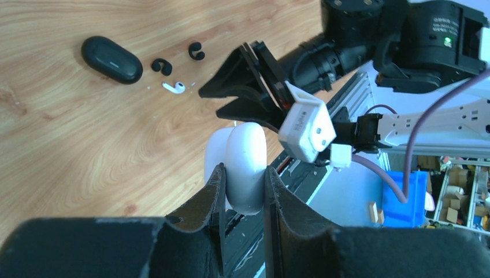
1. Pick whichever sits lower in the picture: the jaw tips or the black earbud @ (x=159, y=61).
The jaw tips.
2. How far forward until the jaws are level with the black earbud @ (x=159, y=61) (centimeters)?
22 cm.
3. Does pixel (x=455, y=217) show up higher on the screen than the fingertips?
No.
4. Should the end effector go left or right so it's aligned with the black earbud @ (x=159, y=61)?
Left.
